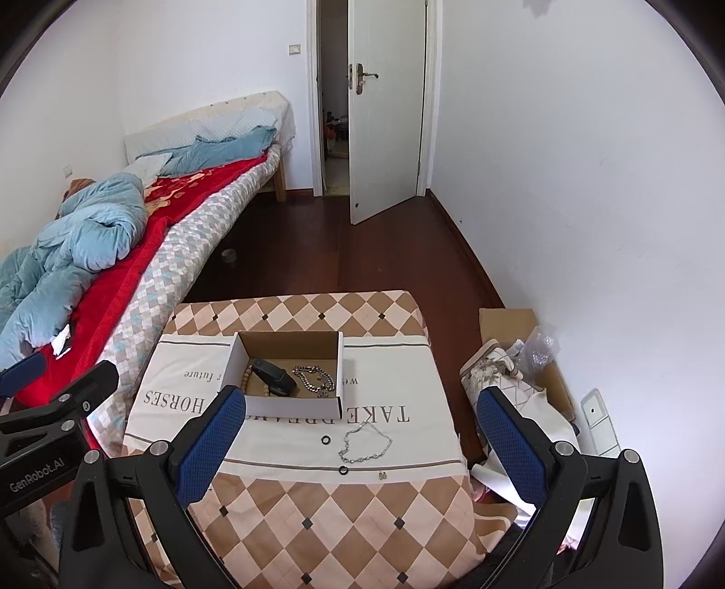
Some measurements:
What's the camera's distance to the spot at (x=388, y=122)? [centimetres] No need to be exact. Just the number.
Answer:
153
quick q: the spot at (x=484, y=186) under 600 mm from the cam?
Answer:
No
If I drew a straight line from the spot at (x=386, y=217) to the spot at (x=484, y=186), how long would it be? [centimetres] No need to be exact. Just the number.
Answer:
82
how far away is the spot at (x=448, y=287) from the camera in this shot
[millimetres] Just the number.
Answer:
1359
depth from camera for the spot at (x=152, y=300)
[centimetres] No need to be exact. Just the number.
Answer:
59
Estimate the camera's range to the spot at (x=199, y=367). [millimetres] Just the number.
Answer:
465
